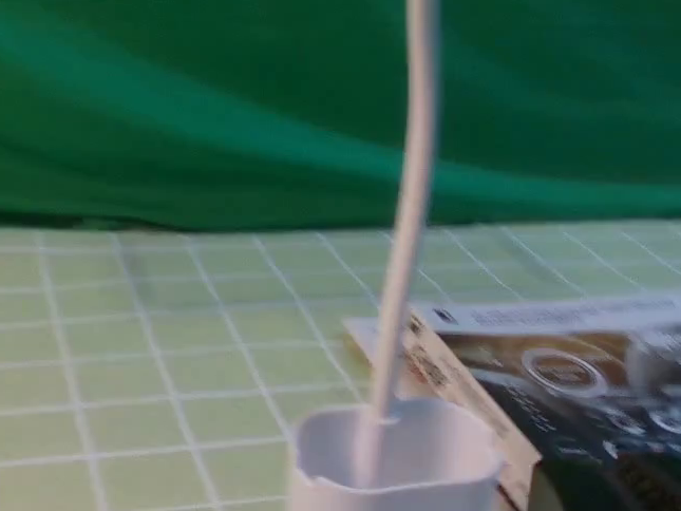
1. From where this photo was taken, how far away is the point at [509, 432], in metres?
0.404m
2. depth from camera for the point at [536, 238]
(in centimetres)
64.9cm
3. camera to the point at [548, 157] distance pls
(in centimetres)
66.6cm
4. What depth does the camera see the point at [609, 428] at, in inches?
16.2in
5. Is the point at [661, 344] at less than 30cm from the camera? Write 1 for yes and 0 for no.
0
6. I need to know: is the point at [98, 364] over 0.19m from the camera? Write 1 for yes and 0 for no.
1
